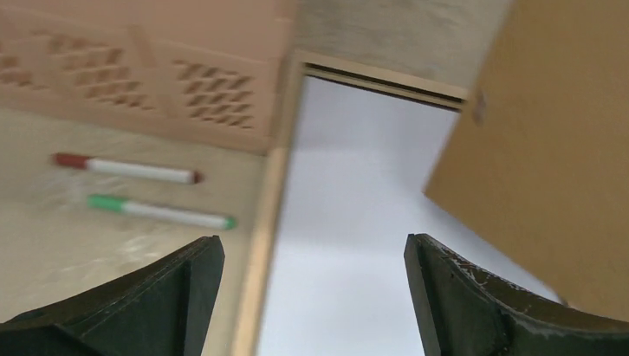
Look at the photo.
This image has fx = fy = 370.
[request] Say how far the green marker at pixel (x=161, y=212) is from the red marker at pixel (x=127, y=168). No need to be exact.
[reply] ~51 mm.
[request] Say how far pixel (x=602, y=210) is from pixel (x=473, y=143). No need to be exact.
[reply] ~98 mm.
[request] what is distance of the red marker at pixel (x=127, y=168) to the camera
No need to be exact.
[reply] ~339 mm.
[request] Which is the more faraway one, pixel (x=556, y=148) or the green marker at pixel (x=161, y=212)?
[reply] The green marker at pixel (x=161, y=212).
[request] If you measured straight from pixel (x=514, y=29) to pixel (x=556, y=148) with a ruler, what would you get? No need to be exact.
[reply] ~86 mm.
